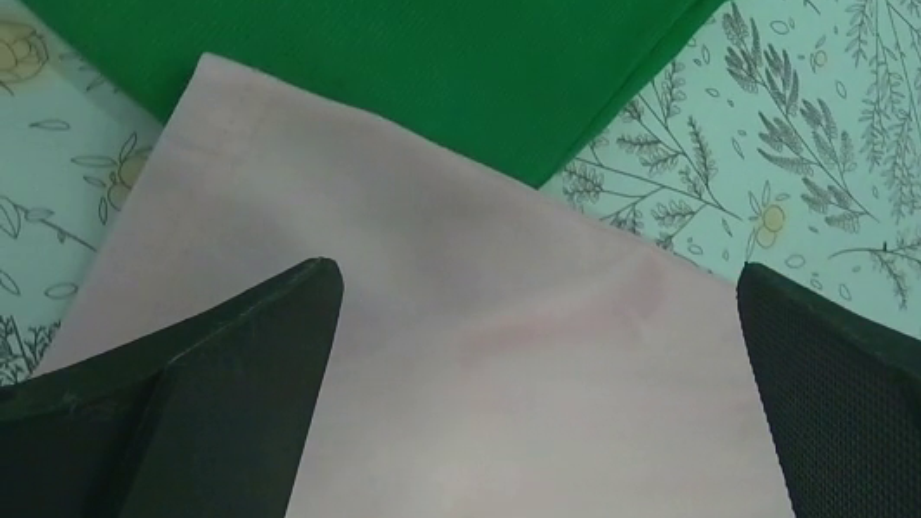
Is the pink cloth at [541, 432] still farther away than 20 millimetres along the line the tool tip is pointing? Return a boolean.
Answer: False
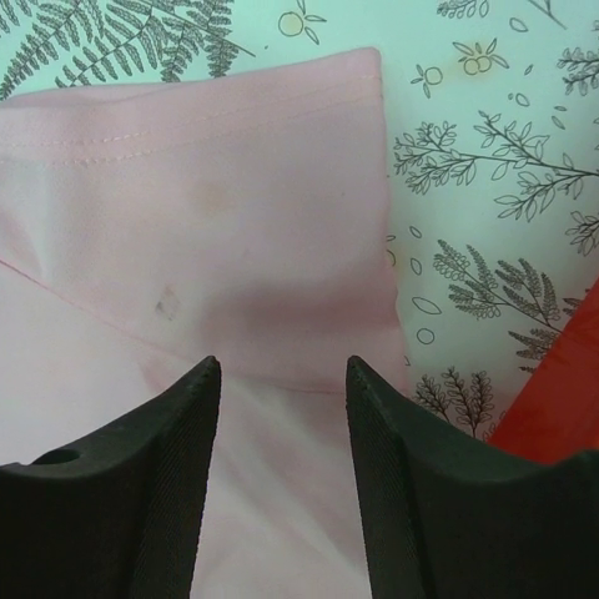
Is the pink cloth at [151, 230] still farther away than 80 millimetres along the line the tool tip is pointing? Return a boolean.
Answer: False
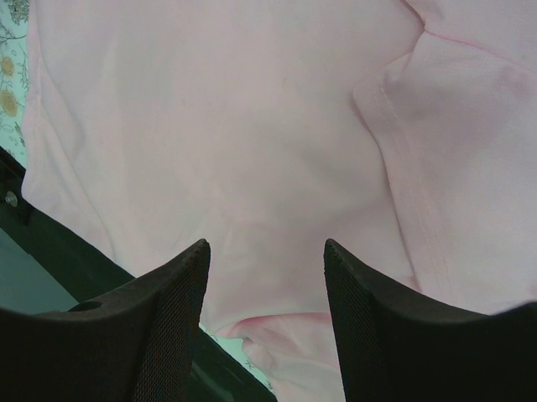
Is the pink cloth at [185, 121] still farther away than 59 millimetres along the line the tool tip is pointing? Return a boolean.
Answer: True
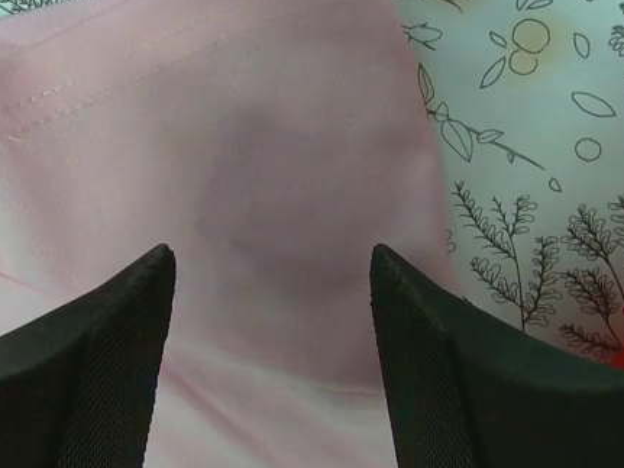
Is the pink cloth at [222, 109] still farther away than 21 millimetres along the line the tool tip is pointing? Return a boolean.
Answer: True
